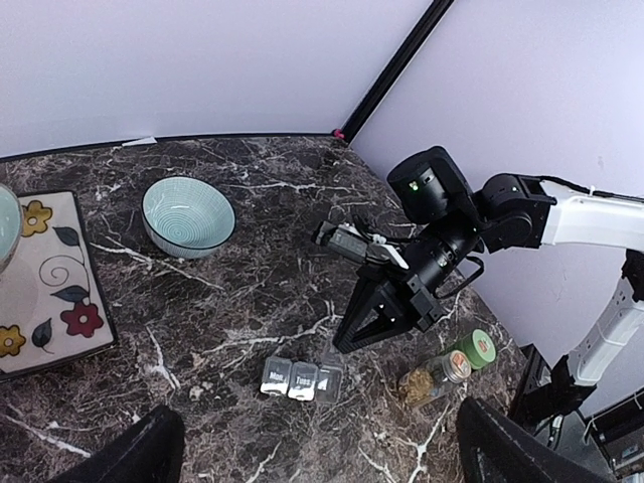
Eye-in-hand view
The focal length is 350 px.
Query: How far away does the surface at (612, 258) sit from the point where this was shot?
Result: 538 mm
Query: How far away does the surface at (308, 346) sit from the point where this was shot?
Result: 406 mm
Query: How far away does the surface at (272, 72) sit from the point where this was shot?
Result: 584 mm
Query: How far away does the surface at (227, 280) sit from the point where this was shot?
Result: 411 mm
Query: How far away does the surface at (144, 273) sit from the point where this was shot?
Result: 356 mm
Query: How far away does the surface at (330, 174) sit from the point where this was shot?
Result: 699 mm
